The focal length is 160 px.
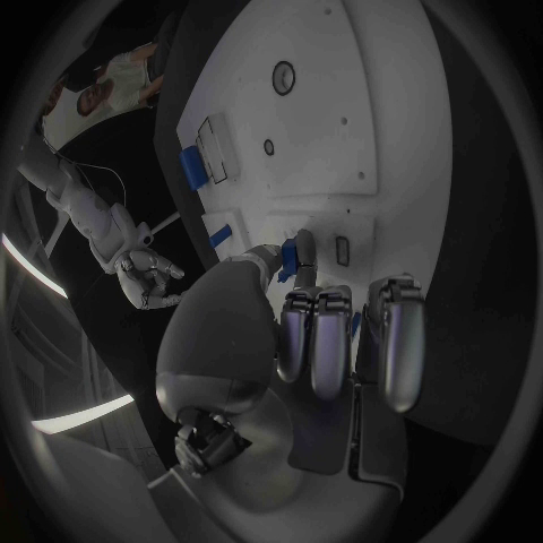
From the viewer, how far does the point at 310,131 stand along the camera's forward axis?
0.309 feet

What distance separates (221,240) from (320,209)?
166mm

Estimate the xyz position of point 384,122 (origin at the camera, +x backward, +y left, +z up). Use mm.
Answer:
(-65, -69, 76)

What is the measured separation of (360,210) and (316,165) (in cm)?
4.5

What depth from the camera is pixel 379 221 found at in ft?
0.328

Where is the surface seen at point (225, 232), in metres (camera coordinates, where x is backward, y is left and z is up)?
(-0.242, 0.079, 0.052)

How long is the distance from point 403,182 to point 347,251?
0.211 feet

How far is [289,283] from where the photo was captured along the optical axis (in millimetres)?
232

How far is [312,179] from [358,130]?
0.158 feet

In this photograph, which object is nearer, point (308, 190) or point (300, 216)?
point (308, 190)

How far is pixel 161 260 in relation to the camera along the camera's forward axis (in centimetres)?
27.3

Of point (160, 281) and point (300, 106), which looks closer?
point (300, 106)

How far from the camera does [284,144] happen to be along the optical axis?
0.114 m

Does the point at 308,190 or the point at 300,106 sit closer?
the point at 300,106

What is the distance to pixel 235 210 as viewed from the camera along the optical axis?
22.3cm

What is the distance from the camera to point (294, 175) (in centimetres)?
12.4

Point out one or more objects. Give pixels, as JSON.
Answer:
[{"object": "board", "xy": [373, 113]}]

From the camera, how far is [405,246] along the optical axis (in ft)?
0.302
